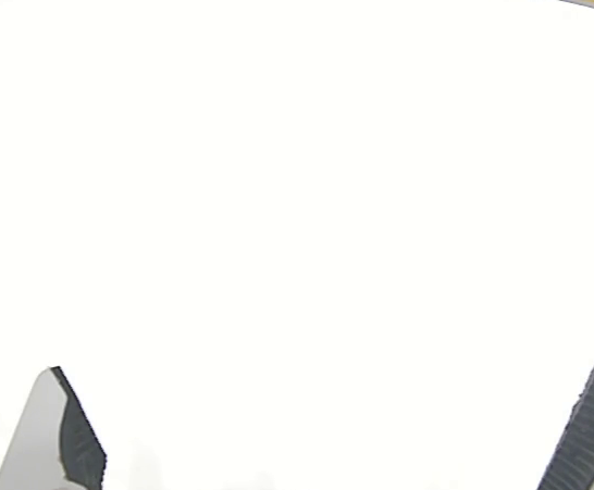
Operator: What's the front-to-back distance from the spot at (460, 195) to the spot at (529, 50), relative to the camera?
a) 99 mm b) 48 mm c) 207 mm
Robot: a)
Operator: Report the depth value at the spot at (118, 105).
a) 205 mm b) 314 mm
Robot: b)
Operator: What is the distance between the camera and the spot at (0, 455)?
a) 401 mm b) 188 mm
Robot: b)
